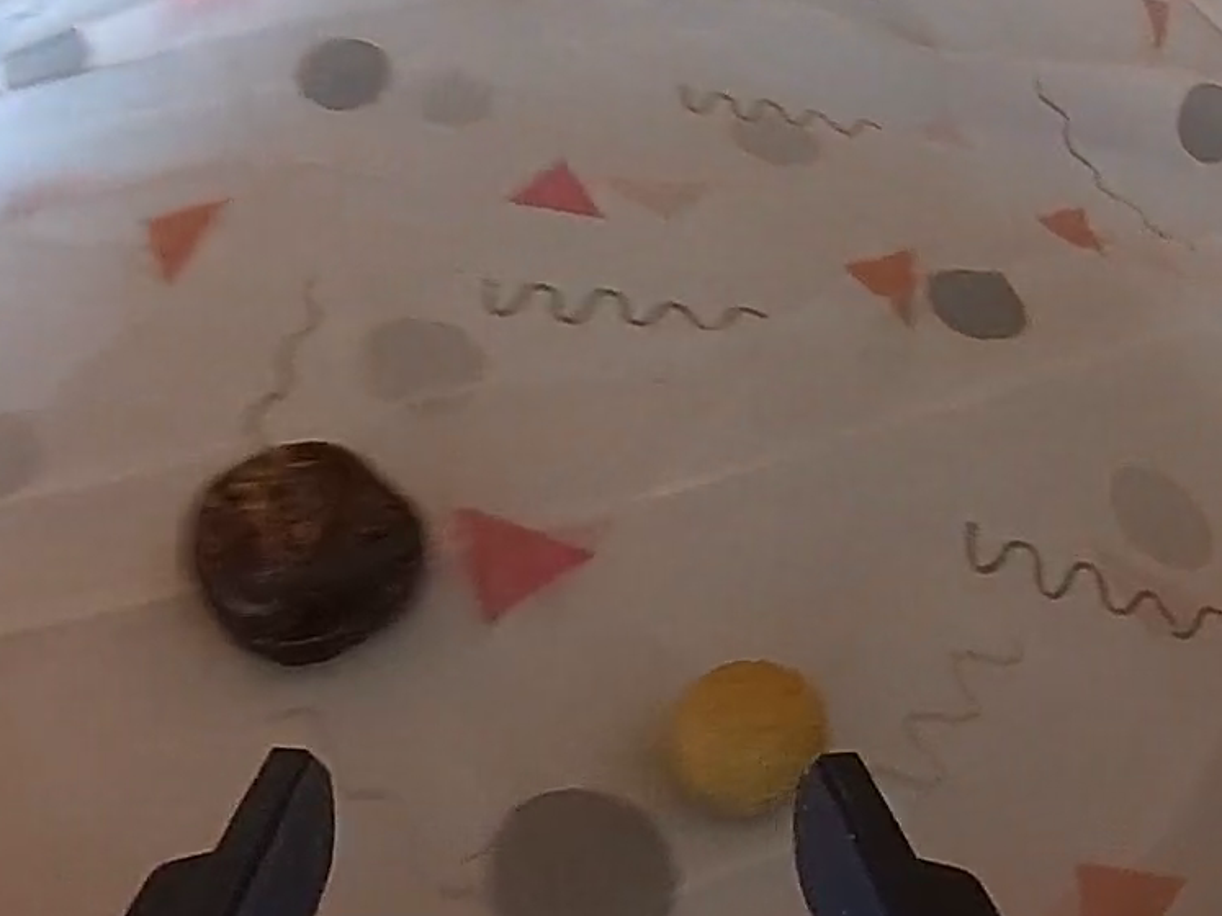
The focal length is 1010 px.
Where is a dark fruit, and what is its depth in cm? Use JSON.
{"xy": [305, 553], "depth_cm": 16.3}
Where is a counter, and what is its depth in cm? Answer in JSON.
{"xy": [895, 380], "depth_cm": 23.0}
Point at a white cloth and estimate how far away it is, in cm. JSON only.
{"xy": [730, 380], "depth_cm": 22.6}
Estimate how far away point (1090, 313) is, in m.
0.253
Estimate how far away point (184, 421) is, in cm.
20.6
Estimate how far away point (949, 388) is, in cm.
22.9
